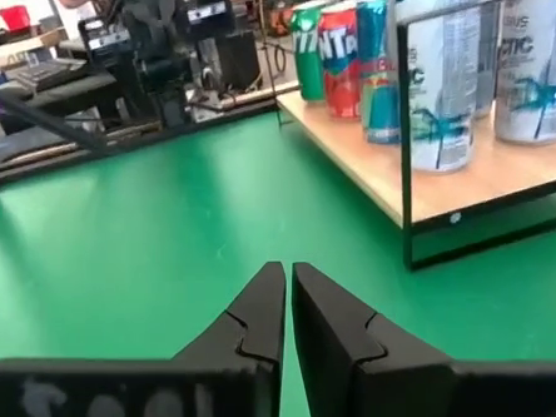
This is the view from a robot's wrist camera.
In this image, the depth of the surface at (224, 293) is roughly 331 millimeters.
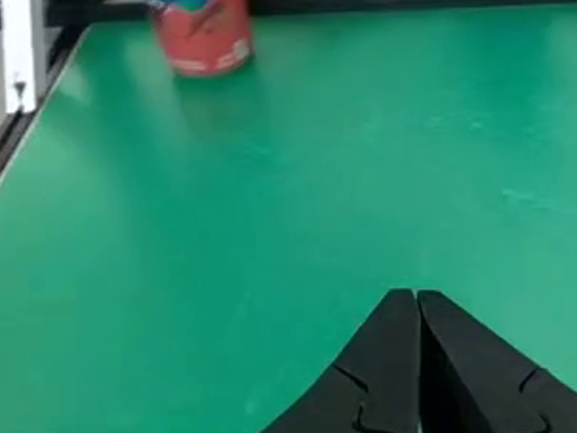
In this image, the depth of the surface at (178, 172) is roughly 386 millimeters.
